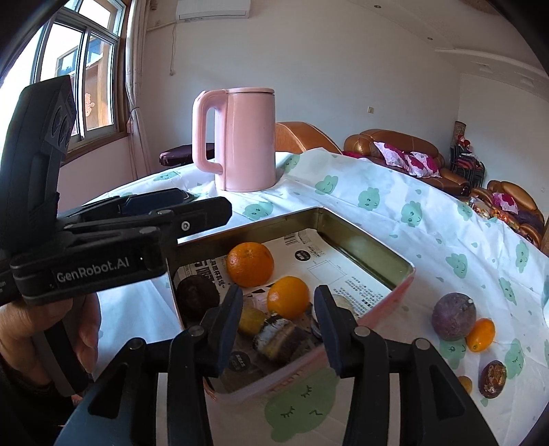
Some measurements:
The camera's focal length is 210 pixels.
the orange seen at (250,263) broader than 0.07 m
No
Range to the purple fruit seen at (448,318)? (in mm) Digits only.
133
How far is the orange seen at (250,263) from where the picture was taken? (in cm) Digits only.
19.1
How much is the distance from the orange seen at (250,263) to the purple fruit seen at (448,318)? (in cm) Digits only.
19.6
